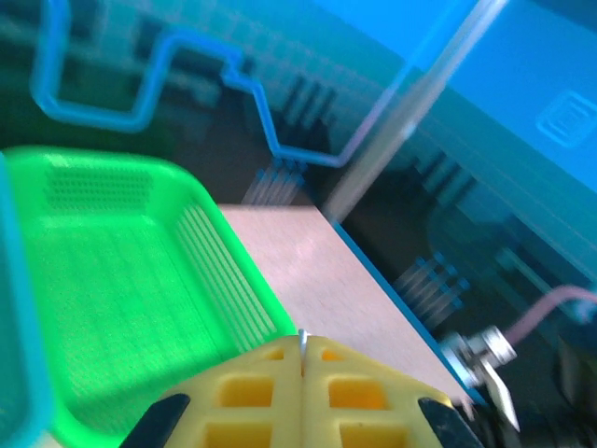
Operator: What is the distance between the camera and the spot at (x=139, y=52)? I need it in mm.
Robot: About 443 mm.
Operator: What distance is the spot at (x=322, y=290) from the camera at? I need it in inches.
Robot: Around 27.5 in.
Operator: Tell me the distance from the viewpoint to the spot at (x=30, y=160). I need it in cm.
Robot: It's roughly 43.2 cm from the lens.
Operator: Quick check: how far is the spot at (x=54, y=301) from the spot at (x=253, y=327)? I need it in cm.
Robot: Approximately 23.2 cm.
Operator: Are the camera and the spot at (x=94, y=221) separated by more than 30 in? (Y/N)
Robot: N.
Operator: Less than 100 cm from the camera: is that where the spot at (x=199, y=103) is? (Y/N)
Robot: Y.
